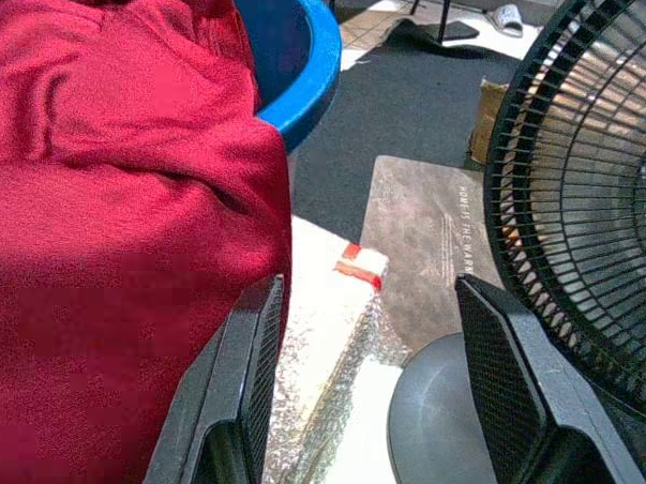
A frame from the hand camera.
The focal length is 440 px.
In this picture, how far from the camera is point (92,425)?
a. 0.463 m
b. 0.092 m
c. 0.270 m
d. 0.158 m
b
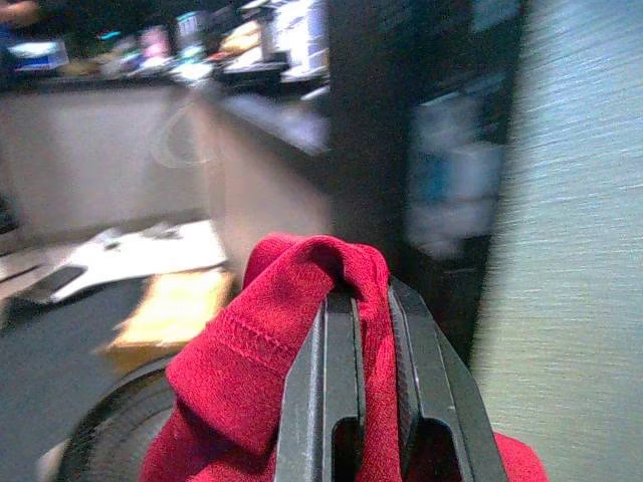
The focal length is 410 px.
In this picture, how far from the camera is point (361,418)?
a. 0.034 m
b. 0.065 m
b
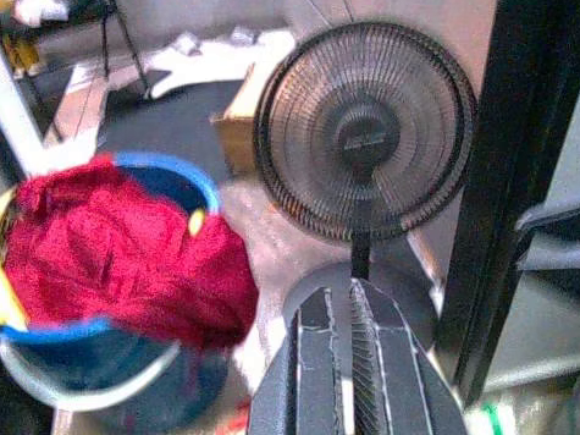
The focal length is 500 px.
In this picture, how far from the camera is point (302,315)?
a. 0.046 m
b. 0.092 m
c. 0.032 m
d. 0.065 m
b
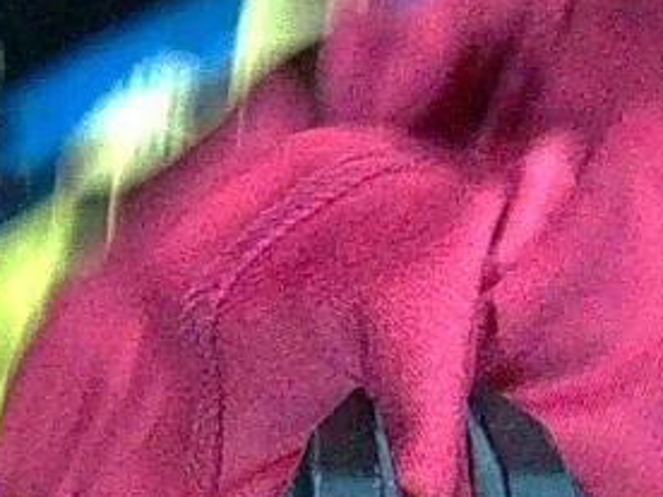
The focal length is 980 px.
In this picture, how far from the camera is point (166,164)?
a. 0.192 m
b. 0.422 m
a
